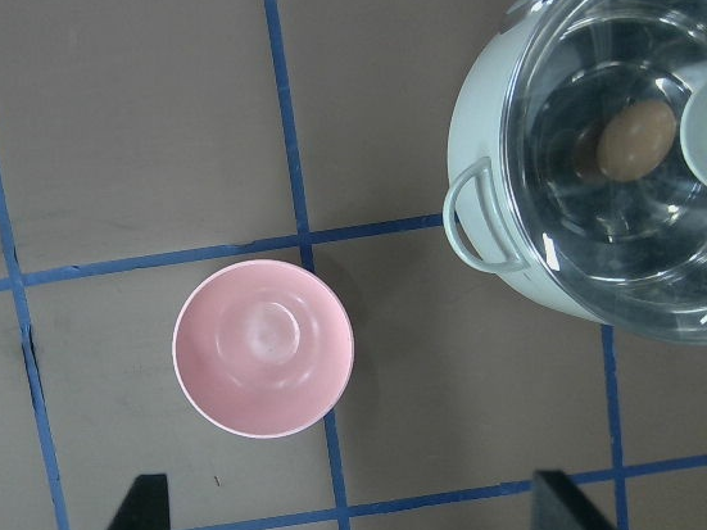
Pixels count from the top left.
For a straight-on approach to the egg at <637, 139>, what lateral and vertical repositioning does the gripper need first? A rough figure will do. -> Right: 0.22 metres, then up: 0.12 metres
Depth to the egg at <637, 139>, please. A rough figure will do. -> 0.41 metres
